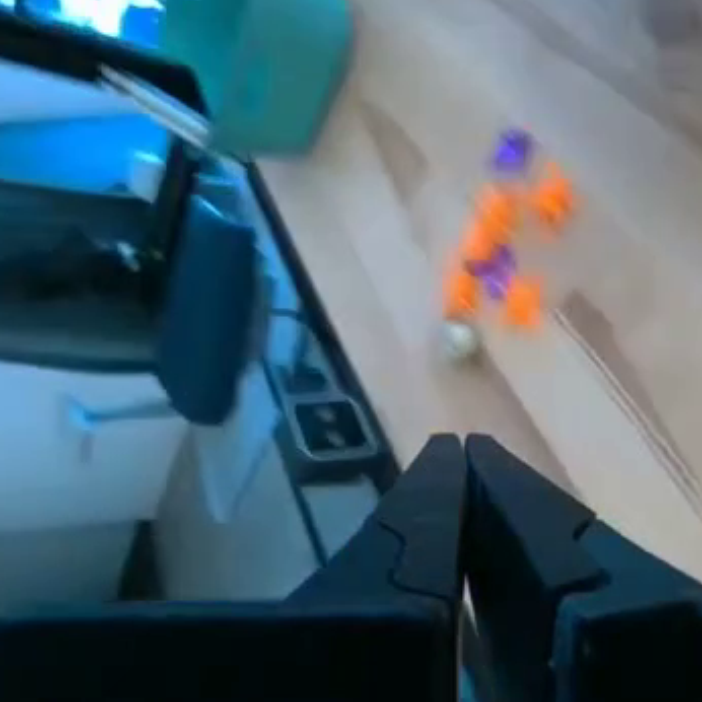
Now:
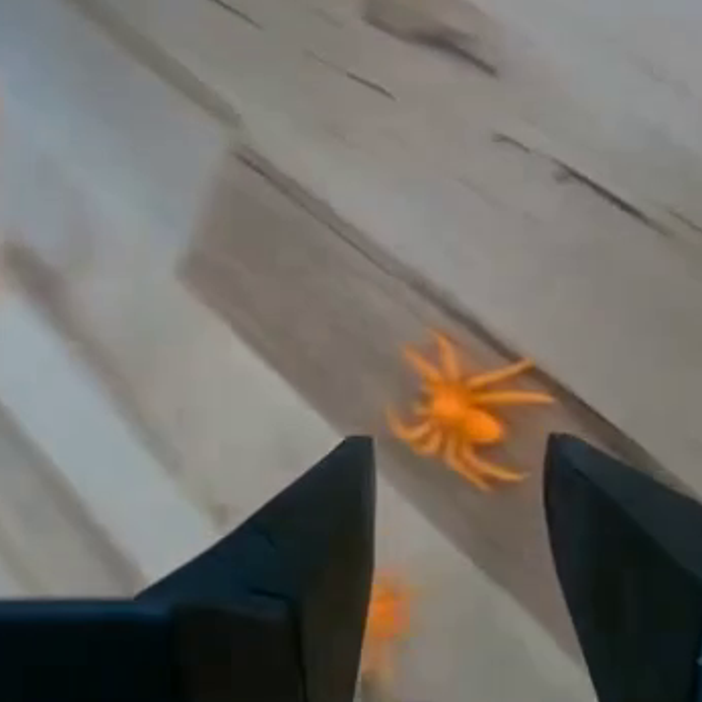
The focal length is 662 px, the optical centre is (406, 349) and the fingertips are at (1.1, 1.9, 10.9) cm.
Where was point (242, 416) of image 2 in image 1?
out of view
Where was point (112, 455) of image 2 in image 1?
[623, 462]
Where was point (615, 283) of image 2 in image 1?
out of view
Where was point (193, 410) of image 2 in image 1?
out of view
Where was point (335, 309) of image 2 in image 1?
out of view
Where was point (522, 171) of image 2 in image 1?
out of view
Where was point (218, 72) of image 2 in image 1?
out of view
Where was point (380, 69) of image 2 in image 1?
out of view
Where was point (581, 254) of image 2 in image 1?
out of view
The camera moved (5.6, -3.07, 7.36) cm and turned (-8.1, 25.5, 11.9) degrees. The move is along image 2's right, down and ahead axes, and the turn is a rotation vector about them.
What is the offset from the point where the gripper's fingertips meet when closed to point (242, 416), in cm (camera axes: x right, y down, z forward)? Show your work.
Same point in image 1: out of view, so can't triangulate
Depth by eye ≈ 16.3 cm
Right of the camera = (x − centre x) × depth / focal length = (242 − 406) × 16.3 / 662 = -4.0 cm
Down from the camera = (y − centre y) × depth / focal length = (416 − 349) × 16.3 / 662 = 1.6 cm
Offset = (right, down, depth) − fingertips = (-4.0, 1.6, 16.3) − (1.1, 1.9, 10.9) = (-5.1, -0.3, 5.4) cm
Between the fingers? no
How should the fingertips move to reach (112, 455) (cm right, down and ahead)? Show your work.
Same point in image 1: (623, 462)
Lens distortion: small
Corrected for the turn = (623, 462) rotated by (8.1, -25.5, -11.9) degrees = (329, 349)
Parallax in x = 329 − 112 = 217 px
Pixels from centre = 329 − 406 = -77 px
Depth = (focal length × move right − pixels from centre × move ahead) / parallax = (662 × 5.6 − (-77) × 7.36) / 217 = (3707.2 − (-566.72)) / 217 = 4273.92 / 217 = 19.7 cm
Right of the camera = (x − centre x) × depth / focal length = (112 − 406) × 19.7 / 662 = -8.7 cm
Down from the camera = (y − centre y) × depth / focal length = (455 − 349) × 19.7 / 662 = 3.2 cm
Offset = (right, down, depth) − fingertips = (-8.7, 3.2, 19.7) − (1.1, 1.9, 10.9) = (-9.8, 1.3, 8.8) cm
Between the fingers? no
